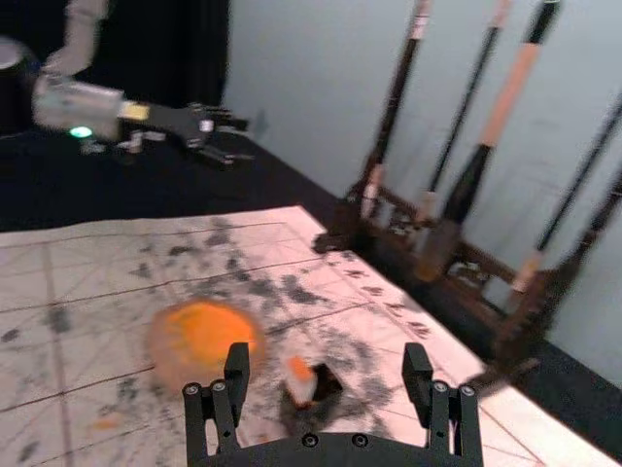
- Taking depth into account, what's the distance between the surface at (85, 92) and the surface at (210, 440)?
- 35.8 cm
- If you measured straight from the surface at (30, 159) to the surface at (308, 220) with a ruler, what would you get?
- 43.1 cm
- Depth estimate for the surface at (210, 440), please.
- 25.5 cm
- The surface at (611, 285) — depth?
- 38.7 cm
- Compared with the surface at (30, 159), is the surface at (46, 73) farther from the camera?
- no
